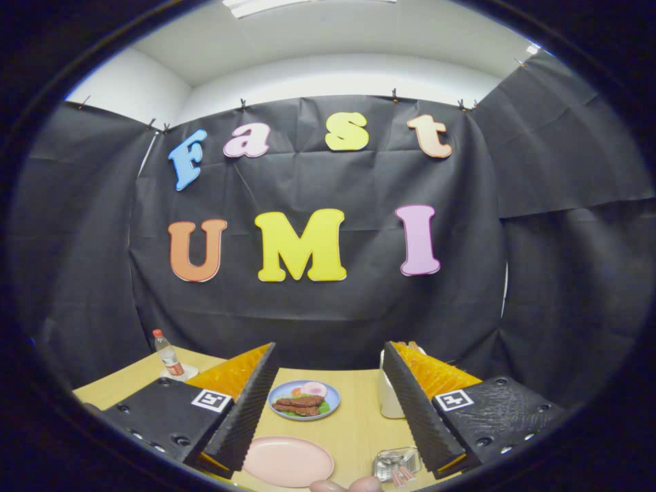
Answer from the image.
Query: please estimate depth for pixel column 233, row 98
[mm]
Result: 909
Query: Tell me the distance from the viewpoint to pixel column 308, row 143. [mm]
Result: 878
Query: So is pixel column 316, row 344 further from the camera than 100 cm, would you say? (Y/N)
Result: N
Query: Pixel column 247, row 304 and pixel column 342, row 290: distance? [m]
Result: 0.382
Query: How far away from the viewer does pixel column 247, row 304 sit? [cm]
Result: 80.5
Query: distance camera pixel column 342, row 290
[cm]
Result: 80.6
